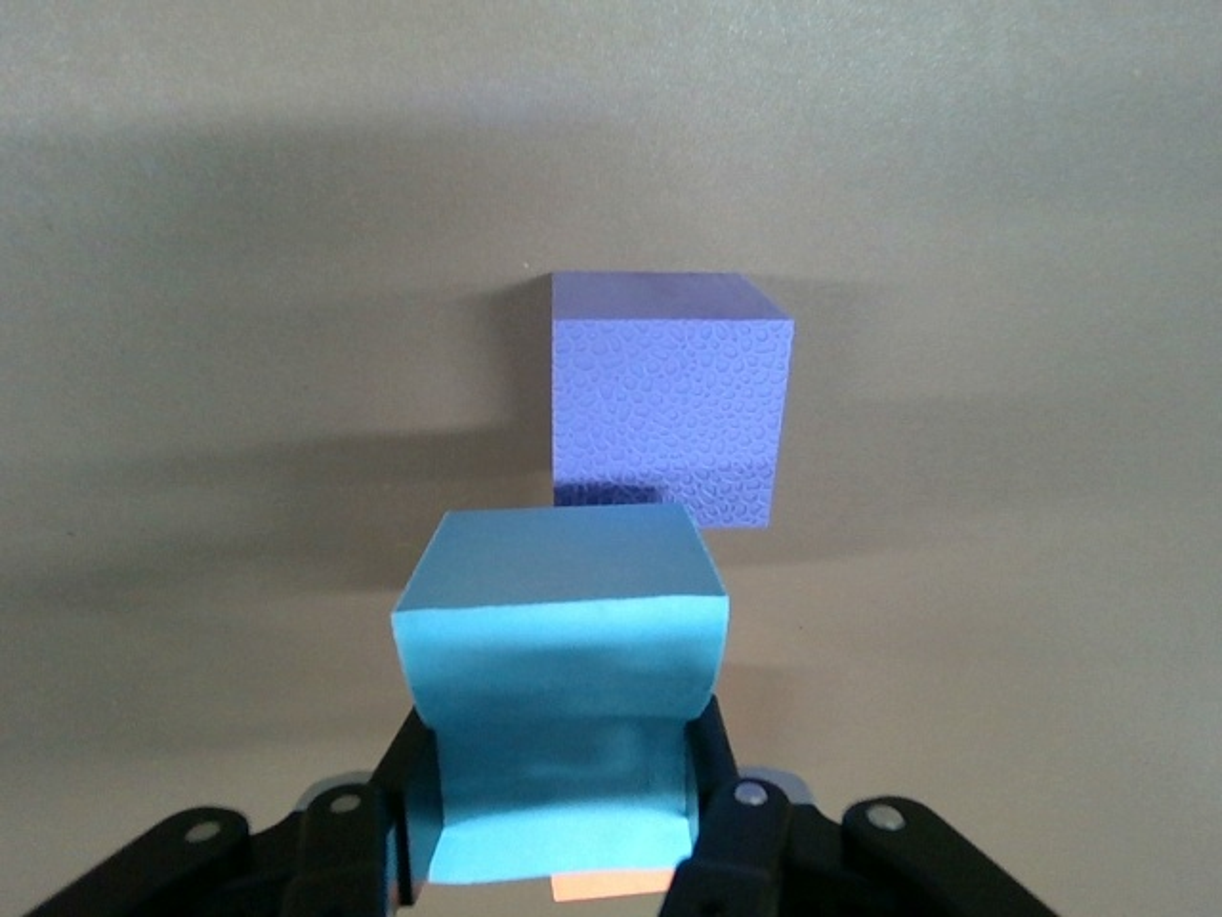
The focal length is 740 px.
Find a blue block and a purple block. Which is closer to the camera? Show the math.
Blue block: at (558, 648), depth: about 13.9 cm
Purple block: at (671, 394), depth: about 18.7 cm
Compare the depths: 13.9 < 18.7
Closer to the camera: blue block
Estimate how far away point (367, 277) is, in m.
0.23
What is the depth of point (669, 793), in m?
0.15
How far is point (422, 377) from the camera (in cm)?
24.9
